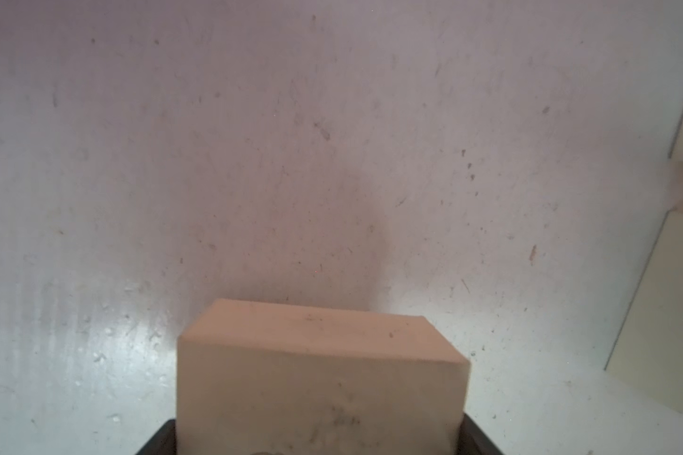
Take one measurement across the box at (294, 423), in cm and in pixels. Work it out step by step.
Actual size ≈ 7.6 cm
Edge pixels: (176, 422), (459, 426)
Apparent size = √((459 − 176)² + (426 − 422)²) = 283 px
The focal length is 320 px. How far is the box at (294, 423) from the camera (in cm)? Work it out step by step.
Depth = focal length × actual size / apparent size = 320 × 7.6 / 283 = 8.6 cm
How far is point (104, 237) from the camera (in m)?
0.111
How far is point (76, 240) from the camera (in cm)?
10.9
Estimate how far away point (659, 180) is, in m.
0.162
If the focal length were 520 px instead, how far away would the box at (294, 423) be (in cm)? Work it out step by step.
Depth = focal length × actual size / apparent size = 520 × 7.6 / 283 = 14.0 cm
